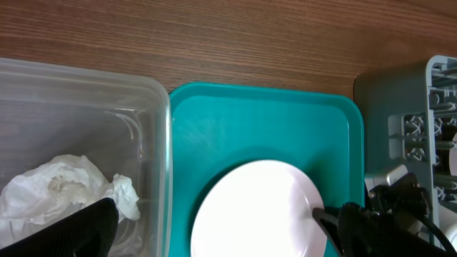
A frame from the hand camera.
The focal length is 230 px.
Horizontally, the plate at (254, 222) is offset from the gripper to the right.
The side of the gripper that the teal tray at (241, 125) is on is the right.
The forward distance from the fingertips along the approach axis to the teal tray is 207 mm.
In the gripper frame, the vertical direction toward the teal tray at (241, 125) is down.
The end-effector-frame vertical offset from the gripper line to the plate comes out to 170 mm down.
